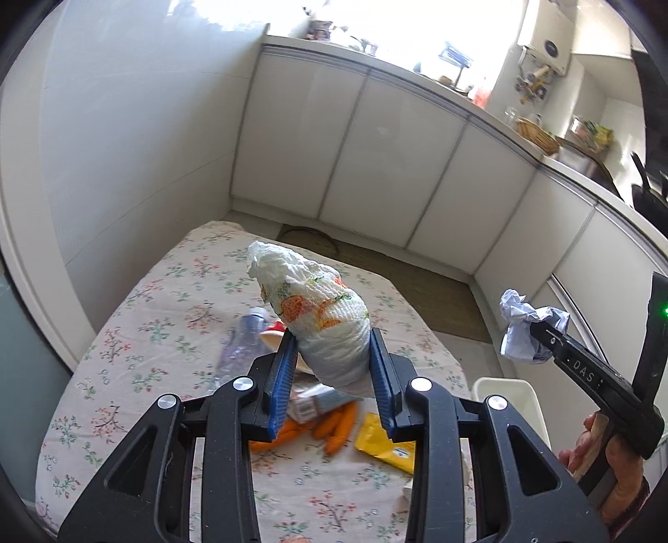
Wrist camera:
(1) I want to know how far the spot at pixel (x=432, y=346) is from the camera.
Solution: Estimated at 46.8cm.
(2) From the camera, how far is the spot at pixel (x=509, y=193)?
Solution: Depth: 88.0cm.
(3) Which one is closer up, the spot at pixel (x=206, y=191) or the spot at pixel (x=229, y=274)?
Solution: The spot at pixel (x=229, y=274) is closer to the camera.
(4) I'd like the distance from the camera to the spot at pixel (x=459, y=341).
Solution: It's 88.1cm away.
